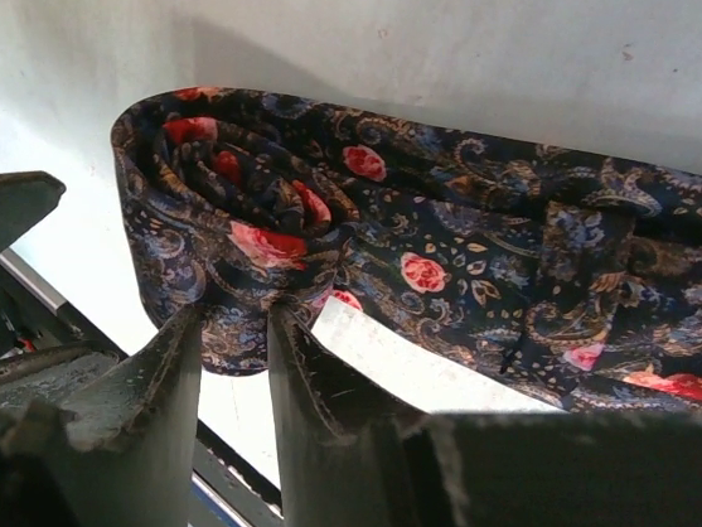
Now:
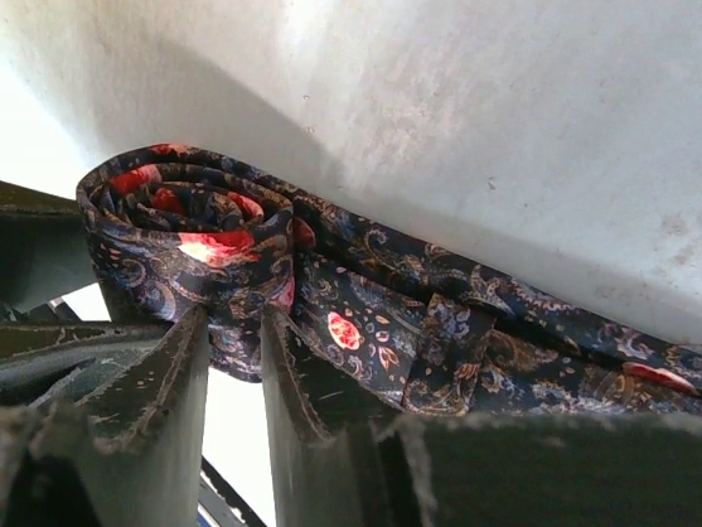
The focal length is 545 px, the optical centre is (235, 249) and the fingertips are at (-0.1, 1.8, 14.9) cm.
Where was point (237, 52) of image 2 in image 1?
out of view
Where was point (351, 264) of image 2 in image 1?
[433, 189]
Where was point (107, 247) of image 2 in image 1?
[149, 216]
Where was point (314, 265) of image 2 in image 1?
[384, 200]
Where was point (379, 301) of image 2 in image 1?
[474, 226]
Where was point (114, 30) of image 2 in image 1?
out of view
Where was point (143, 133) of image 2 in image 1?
[163, 79]
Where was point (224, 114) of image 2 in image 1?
[268, 36]
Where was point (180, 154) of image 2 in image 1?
[212, 98]
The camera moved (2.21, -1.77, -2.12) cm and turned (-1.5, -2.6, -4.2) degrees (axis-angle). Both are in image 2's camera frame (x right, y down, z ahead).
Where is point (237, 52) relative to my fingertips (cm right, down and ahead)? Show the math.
Match in image 1: out of view, so can't triangulate
Depth ~ 14.2 cm
Right of the camera = (x - centre x) * depth / focal length = (237 - 235) * 14.2 / 545 = 0.1 cm
Down from the camera = (y - centre y) * depth / focal length = (52 - 249) * 14.2 / 545 = -5.1 cm
Offset = (right, down, depth) - fingertips = (0.1, -5.1, 14.2) - (-0.1, 1.8, 14.9) = (0.2, -6.9, -0.7) cm
If I closed now, would that point be between the fingertips? no
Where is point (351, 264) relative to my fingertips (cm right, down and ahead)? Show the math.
Match in image 1: (433, 189)
Lens distortion: small
Without the rotation = (433, 189) rotated by (1.5, 2.6, 4.2) degrees = (467, 189)
Parallax in x = 467 - 351 = 116 px
Pixels from centre = 467 - 235 = 232 px
Depth = (focal length * move right - pixels from centre * move ahead) / parallax = (545 * 2.21 - 232 * (-2.12)) / 116 = (1204.45 - (-491.84)) / 116 = 1696.29 / 116 = 14.6 cm
Right of the camera = (x - centre x) * depth / focal length = (351 - 235) * 14.6 / 545 = 3.1 cm
Down from the camera = (y - centre y) * depth / focal length = (264 - 249) * 14.6 / 545 = 0.4 cm
Offset = (right, down, depth) - fingertips = (3.1, 0.4, 14.6) - (-0.1, 1.8, 14.9) = (3.2, -1.4, -0.3) cm
If I closed now, would that point be between the fingertips? maybe
